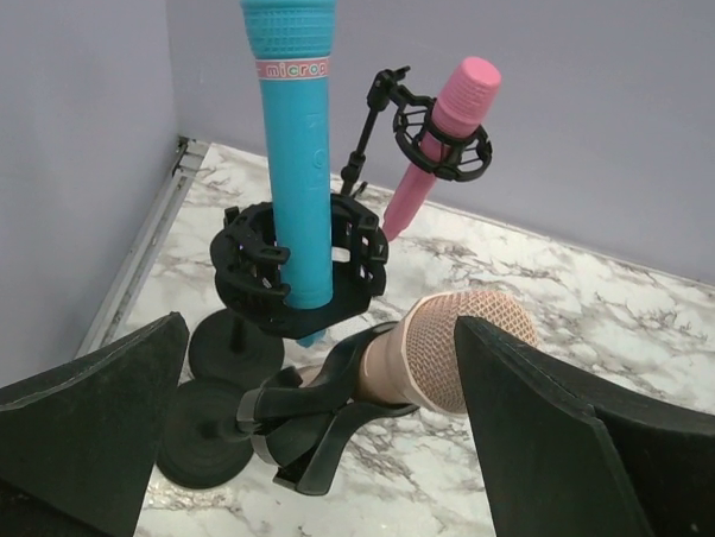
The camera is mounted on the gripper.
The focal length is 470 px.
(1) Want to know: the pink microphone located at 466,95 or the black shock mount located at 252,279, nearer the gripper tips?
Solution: the black shock mount
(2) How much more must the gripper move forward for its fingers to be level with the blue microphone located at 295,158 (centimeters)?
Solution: ~11.6 cm
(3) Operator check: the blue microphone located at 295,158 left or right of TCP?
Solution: left
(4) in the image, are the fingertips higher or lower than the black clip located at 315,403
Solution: higher
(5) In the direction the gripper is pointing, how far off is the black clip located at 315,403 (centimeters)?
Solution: ~1.9 cm
